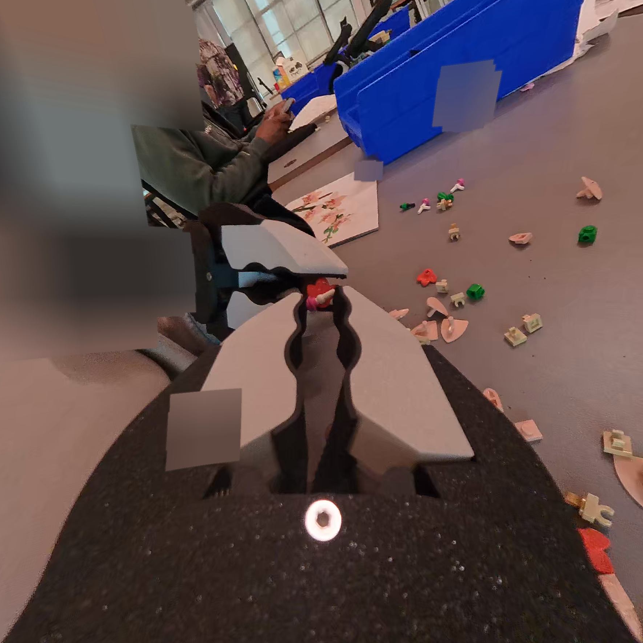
The camera is separated from the grey table at (x=544, y=346) by 15.7 cm.
The straight-line distance between the spot at (x=292, y=492) and the grey table at (x=544, y=346) is 16.1 cm.
The image puts the spot at (x=581, y=234) at a depth of 18.4 cm.
The spot at (x=292, y=492) sits deeper in the scene than the spot at (x=508, y=431), by 10.3 cm.
The spot at (x=373, y=12) is at a depth of 62.0 cm.
Looking at the spot at (x=514, y=176) and the spot at (x=599, y=332), what sits nearer the lens is the spot at (x=599, y=332).
